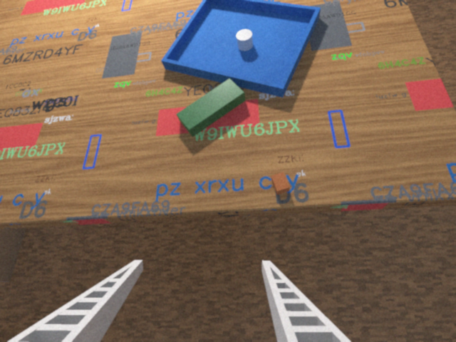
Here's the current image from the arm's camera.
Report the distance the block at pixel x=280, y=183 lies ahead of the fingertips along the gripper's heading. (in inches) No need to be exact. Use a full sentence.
Measured along the approach axis, the fingertips are short of the block at pixel x=280, y=183 by 8 inches.

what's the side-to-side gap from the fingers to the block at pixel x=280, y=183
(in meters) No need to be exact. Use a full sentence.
The horizontal offset in the image from the tool tip to the block at pixel x=280, y=183 is 0.08 meters right.

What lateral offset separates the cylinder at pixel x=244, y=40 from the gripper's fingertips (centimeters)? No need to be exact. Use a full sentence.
Taken left-right from the claw, the cylinder at pixel x=244, y=40 is located 4 centimeters right.

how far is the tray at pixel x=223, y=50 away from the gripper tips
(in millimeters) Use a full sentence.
From the fingertips, the distance to the tray at pixel x=223, y=50 comes to 449 millimeters.

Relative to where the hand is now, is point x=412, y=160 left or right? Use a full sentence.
In this image, point x=412, y=160 sits on the gripper's right.

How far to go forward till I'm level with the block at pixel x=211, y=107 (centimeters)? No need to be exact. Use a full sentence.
The approach depth from the fingertips to the block at pixel x=211, y=107 is about 29 centimeters.

